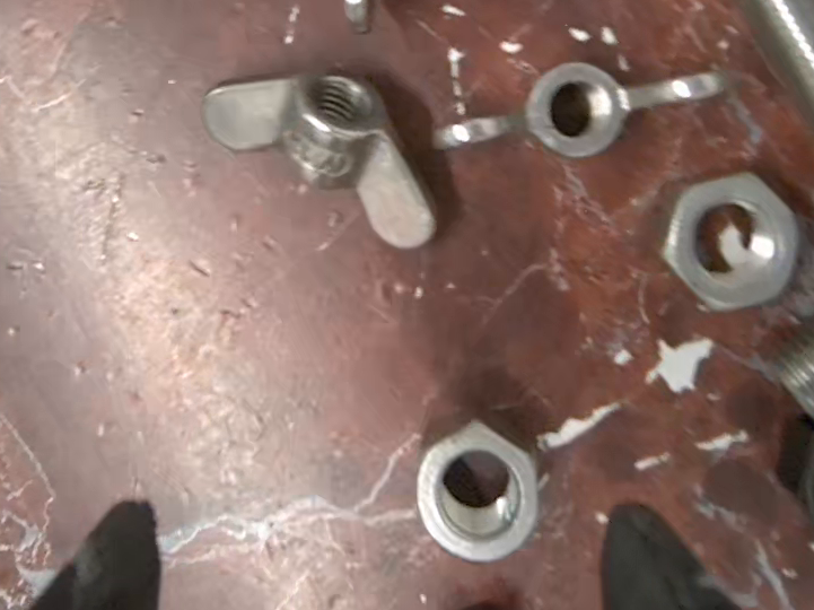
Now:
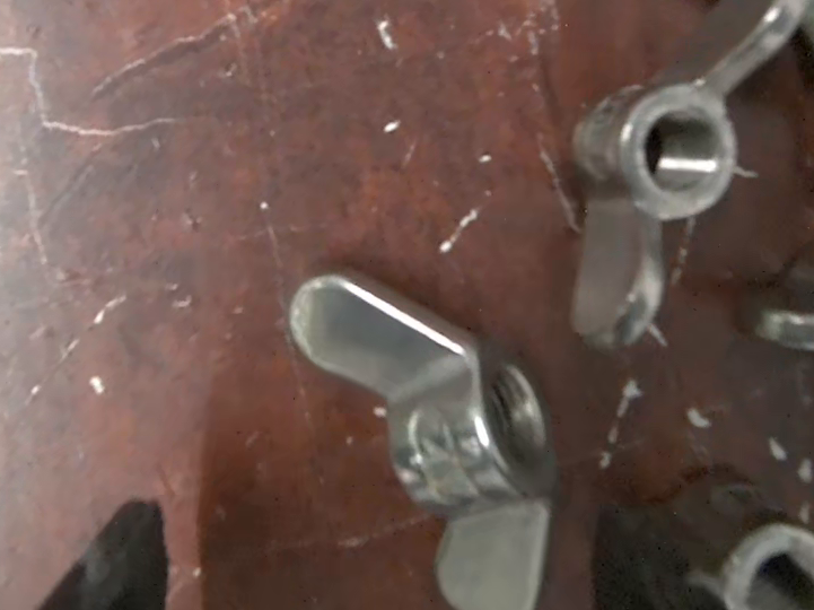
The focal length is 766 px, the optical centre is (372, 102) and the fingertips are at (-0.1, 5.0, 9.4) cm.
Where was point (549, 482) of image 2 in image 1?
[380, 126]
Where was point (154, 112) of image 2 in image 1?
[86, 68]
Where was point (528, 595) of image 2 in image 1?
[423, 207]
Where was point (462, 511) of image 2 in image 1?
[356, 179]
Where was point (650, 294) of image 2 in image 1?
out of view
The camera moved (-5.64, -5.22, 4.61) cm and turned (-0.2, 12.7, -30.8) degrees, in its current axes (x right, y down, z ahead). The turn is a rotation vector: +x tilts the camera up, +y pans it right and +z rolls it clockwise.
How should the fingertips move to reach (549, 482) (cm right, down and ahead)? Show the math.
Same point in image 1: (380, 126)
Lens distortion: small
Without the rotation = (380, 126) rotated by (0.2, -12.7, 30.8) degrees = (203, 79)
Disparity in y = 79 - 482 = -403 px
Pixels from centre = 79 - 102 = -23 px
Depth = (focal length × move down - pixels from centre × move ahead) / disparity = (766 × (-5.22) - (-23) × 4.61) / (-403) = (-3998.52 - (-106.03)) / (-403) = -3892.49 / (-403) = 9.7 cm
Right of the camera ≈ 2.2 cm
Down from the camera ≈ 4.5 cm
Offset = (right, down, depth) - fingertips = (2.2, 4.5, 9.7) - (-0.1, 5.0, 9.4) = (2.3, -0.5, 0.3) cm
If I closed now, would that point be between the fingertips? maybe
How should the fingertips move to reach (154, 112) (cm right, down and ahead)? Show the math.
Same point in image 1: (86, 68)
Lens distortion: small
Without the rotation = (86, 68) rotated by (0.2, -12.7, 30.8) degrees = (-52, -144)
Disparity in y = -144 - 112 = -256 px
Pixels from centre = -144 - 102 = -246 px
Depth = (focal length × move down - pixels from centre × move ahead) / disparity = (766 × (-5.22) - (-246) × 4.61) / (-256) = (-3998.52 - (-1134.06)) / (-256) = -2864.46 / (-256) = 11.2 cm
Right of the camera = (x - centre x) × depth / focal length = (154 - 372) × 11.2 / 766 = -3.2 cm
Down from the camera = (y - centre y) × depth / focal length = (112 - 102) × 11.2 / 766 = 0.1 cm
Offset = (right, down, depth) - fingertips = (-3.2, 0.1, 11.2) - (-0.1, 5.0, 9.4) = (-3.1, -4.9, 1.8) cm
If I closed now, would that point be between the fingertips? no
